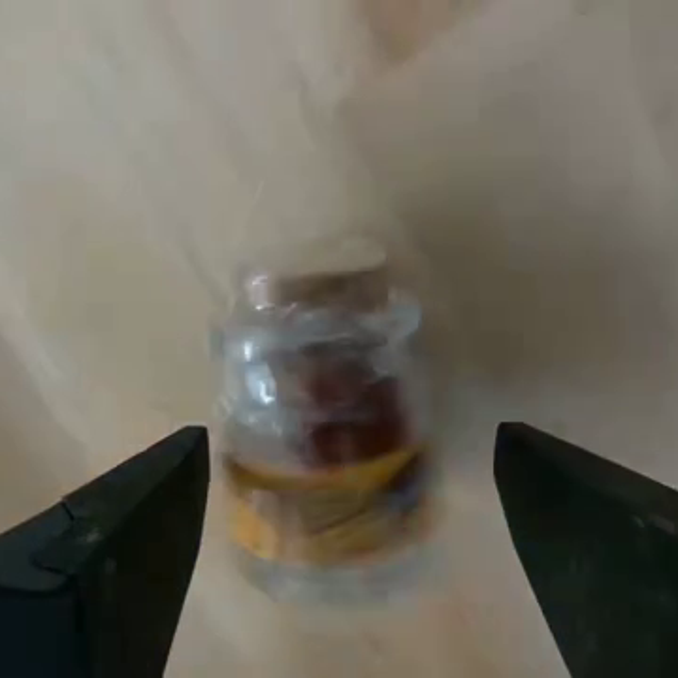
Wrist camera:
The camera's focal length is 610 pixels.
The image puts the small jar at a depth of 4 inches.
